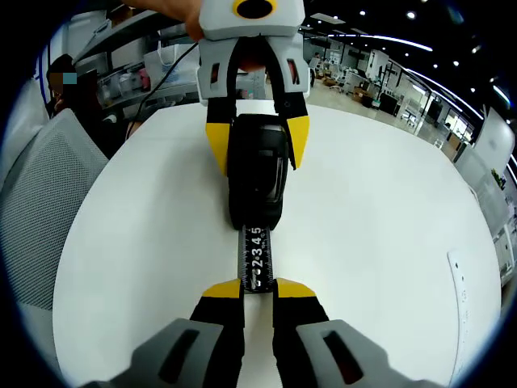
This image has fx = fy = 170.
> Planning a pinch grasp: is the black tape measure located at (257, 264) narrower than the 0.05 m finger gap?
yes
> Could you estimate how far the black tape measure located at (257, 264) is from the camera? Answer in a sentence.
The camera sees the black tape measure located at (257, 264) at a depth of 0.120 m.
